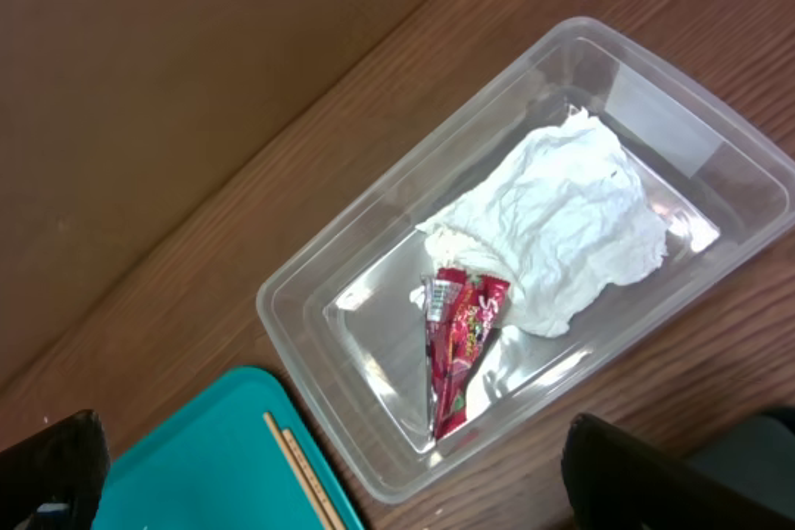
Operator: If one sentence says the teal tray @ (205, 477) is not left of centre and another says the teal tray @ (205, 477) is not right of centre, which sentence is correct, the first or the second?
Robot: the second
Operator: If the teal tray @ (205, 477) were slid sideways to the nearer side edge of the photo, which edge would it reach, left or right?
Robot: left
